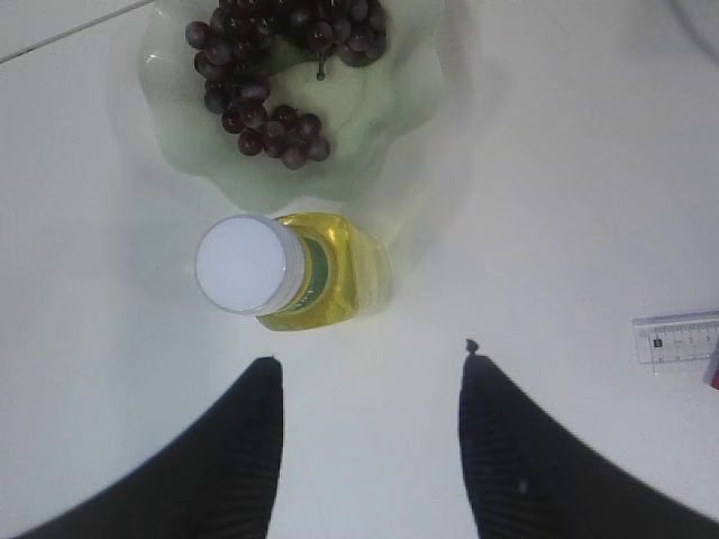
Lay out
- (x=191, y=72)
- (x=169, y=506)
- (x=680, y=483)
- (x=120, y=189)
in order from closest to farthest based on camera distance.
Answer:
1. (x=169, y=506)
2. (x=680, y=483)
3. (x=191, y=72)
4. (x=120, y=189)

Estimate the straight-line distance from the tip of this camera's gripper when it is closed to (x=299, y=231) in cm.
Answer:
15.2

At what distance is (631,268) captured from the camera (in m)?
0.382

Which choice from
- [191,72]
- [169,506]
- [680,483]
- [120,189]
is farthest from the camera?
[120,189]

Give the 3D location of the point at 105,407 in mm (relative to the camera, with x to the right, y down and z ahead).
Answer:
(-208, 127, 453)

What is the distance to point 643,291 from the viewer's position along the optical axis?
1.246ft

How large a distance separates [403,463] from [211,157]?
26.2cm

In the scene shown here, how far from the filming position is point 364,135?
0.418 m

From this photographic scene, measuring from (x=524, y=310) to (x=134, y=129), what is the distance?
1.133 feet

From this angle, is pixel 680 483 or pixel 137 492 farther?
pixel 680 483

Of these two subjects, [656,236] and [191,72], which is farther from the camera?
[191,72]

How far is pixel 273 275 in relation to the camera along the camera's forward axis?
0.215 m

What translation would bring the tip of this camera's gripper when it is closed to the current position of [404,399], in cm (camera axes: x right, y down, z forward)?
(3.0, 7.7, 28.5)

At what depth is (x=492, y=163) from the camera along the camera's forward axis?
406 millimetres

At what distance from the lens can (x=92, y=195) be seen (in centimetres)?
46.9

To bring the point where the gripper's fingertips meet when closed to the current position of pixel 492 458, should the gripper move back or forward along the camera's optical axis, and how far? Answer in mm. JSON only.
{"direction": "back", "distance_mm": 26}

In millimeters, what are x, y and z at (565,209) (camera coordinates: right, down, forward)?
(145, -30, 394)

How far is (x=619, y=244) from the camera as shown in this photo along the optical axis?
385 mm

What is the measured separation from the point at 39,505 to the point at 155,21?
0.399m

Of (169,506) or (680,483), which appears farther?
(680,483)

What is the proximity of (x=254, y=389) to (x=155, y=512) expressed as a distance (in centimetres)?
3.5

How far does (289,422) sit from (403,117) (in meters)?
0.242

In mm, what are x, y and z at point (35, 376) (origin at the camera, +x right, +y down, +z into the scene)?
(-273, 105, 468)

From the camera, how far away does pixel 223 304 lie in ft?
0.715

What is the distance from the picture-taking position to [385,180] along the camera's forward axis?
0.420 meters

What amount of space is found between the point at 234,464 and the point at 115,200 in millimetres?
431

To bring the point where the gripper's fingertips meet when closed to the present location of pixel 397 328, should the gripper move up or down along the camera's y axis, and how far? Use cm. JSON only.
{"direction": "down", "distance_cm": 2.6}
